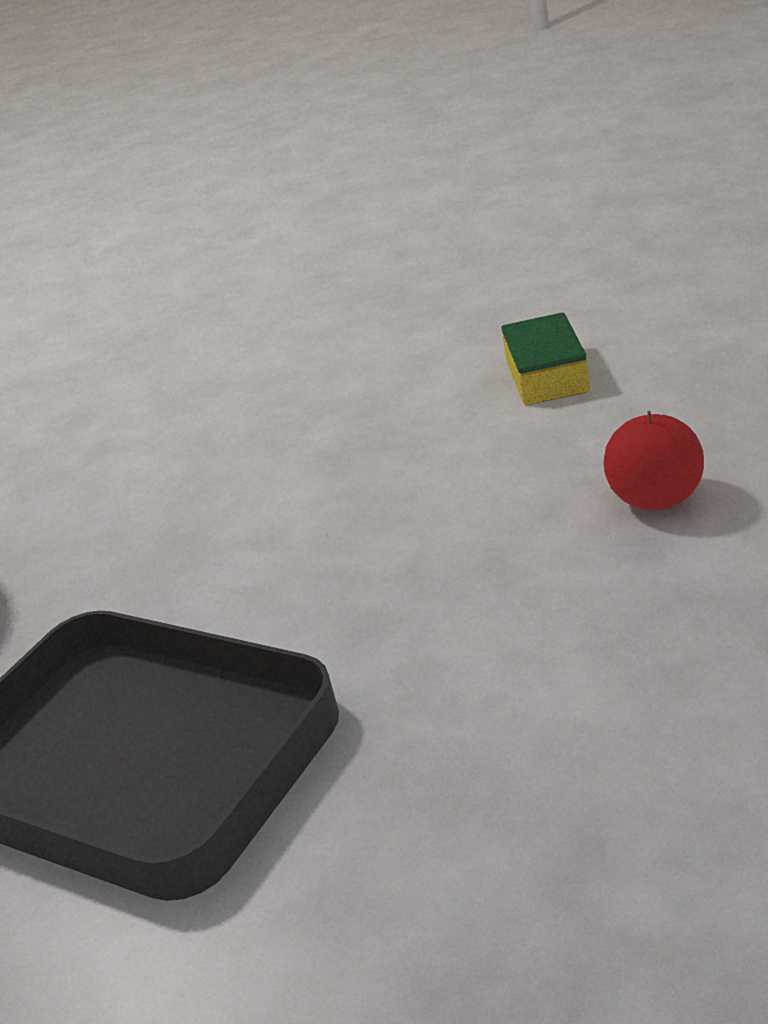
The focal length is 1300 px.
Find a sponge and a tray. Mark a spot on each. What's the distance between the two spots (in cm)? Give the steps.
Sponge: pixel (545, 358), depth ~ 116.3 cm
Tray: pixel (153, 748), depth ~ 88.0 cm
Gap across the image ~ 42.2 cm
Depth gap = 116.3 - 88.0 = 28.3 cm
Total distance = sqrt(gap across the image**2 + depth gap**2) = sqrt(42.2**2 + 28.3**2) = 50.8 cm
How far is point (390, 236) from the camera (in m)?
1.59
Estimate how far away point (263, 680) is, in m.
0.92
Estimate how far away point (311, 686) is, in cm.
89.6
